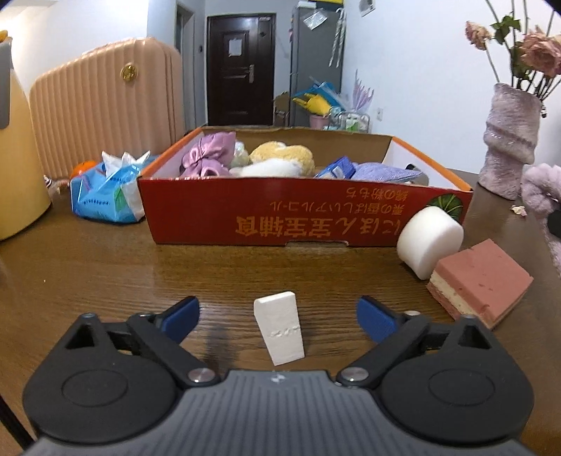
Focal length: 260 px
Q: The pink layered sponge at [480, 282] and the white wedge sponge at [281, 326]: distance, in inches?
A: About 6.2in.
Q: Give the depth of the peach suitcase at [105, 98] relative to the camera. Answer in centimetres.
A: About 30.8cm.
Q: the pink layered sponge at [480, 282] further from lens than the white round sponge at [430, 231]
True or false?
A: False.
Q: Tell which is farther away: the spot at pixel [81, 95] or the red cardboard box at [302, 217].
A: The spot at pixel [81, 95].
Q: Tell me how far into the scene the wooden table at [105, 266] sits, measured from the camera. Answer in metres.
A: About 0.209m.
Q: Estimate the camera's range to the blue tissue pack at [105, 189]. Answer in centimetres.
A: About 26.1cm.
